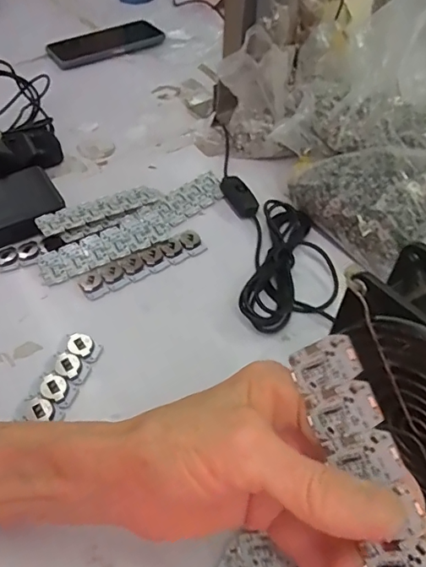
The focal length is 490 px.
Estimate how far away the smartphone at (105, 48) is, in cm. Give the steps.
Edges: (50, 58), (160, 29)
Real span parallel to the image plane ≈ 16.1 cm
Span in pixels = √((160 - 50)² + (58 - 29)²) = 114 px
Distance from the camera = focal length × real span / span in pixels = 490 × 16.1 / 114 = 69.2 cm
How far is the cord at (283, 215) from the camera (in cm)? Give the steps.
Edges: (225, 124), (257, 330)
Real span parallel to the image plane ≈ 17.3 cm
Span in pixels = √((257 - 225)² + (330 - 124)²) = 208 px
Distance from the camera = focal length × real span / span in pixels = 490 × 17.3 / 208 = 40.8 cm
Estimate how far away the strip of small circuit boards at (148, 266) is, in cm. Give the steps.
Edges: (80, 289), (201, 238)
Real span parallel to the image plane ≈ 10.4 cm
Span in pixels = √((201 - 80)² + (289 - 238)²) = 131 px
Distance from the camera = focal length × real span / span in pixels = 490 × 10.4 / 131 = 38.9 cm
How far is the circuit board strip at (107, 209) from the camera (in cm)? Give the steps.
Edges: (38, 228), (161, 192)
Real span parallel to the image plane ≈ 10.9 cm
Span in pixels = √((161 - 38)² + (228 - 192)²) = 128 px
Distance from the camera = focal length × real span / span in pixels = 490 × 10.9 / 128 = 41.7 cm
